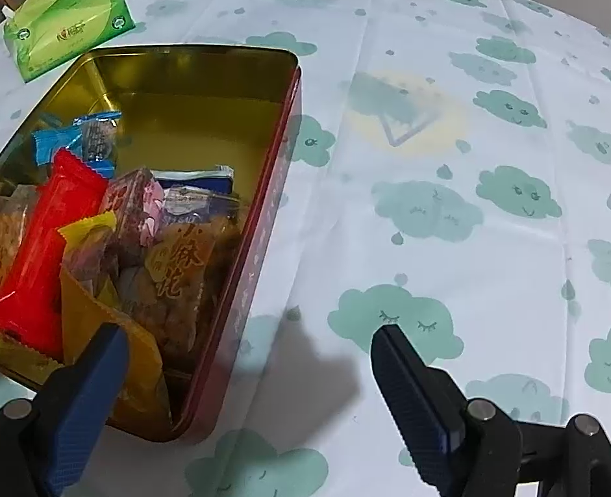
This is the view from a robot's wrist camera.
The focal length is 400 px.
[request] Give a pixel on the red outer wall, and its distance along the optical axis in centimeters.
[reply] <233, 322>, 17.1 cm
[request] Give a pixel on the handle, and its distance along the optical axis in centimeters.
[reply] I can't spot any handle.
